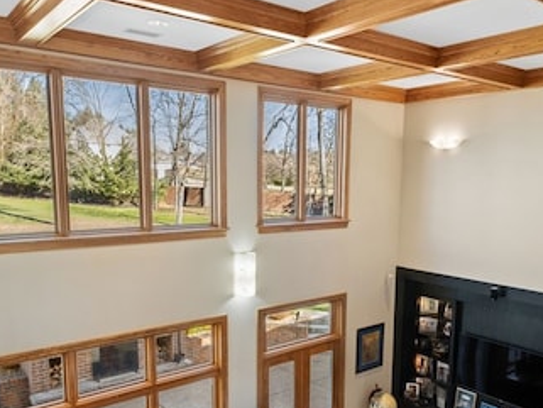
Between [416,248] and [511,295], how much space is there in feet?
4.61

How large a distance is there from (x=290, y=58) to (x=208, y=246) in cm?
204

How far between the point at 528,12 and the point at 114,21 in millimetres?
2967

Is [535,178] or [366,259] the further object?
[366,259]

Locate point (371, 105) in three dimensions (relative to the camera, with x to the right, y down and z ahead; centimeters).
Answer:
(127, -123, 681)

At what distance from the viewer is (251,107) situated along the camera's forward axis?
18.7 ft

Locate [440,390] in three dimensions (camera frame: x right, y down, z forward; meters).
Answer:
(2.25, 2.48, 6.77)

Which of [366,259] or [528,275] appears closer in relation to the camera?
[528,275]

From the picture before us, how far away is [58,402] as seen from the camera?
15.5 feet

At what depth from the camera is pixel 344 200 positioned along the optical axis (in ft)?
21.8

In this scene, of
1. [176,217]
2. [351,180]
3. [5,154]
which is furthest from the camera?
[351,180]

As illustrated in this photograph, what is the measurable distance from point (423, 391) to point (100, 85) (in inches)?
217

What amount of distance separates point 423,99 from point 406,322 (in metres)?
2.97

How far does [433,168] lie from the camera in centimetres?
682

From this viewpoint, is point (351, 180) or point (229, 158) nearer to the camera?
point (229, 158)

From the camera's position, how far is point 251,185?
5.74m

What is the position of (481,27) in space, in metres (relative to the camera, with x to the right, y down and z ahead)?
(1.59, -1.32, 4.10)

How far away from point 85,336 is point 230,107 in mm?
2659

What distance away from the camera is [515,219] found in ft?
19.6

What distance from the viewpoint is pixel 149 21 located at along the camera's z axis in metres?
4.09

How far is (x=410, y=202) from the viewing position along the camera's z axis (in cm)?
709

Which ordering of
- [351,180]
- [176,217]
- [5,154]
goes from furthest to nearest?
[351,180] > [176,217] > [5,154]

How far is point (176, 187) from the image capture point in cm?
542
